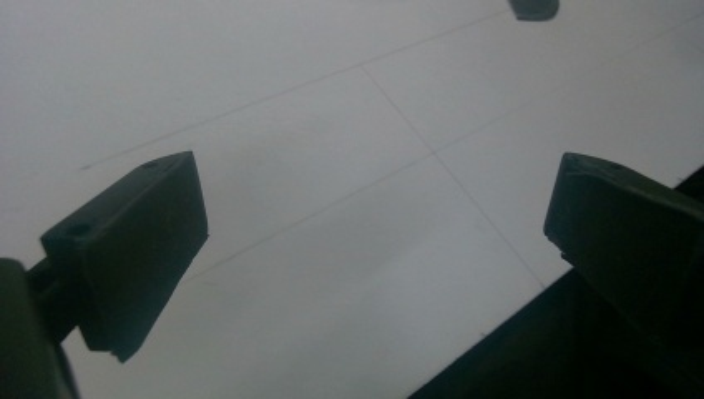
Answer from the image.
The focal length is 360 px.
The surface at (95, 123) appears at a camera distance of 22.4 centimeters.
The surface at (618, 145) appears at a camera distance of 27.0 centimeters.
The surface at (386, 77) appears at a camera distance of 27.4 centimeters.
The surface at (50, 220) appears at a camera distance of 19.2 centimeters.
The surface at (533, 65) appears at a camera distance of 29.9 centimeters.
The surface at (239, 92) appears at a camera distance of 25.0 centimeters.
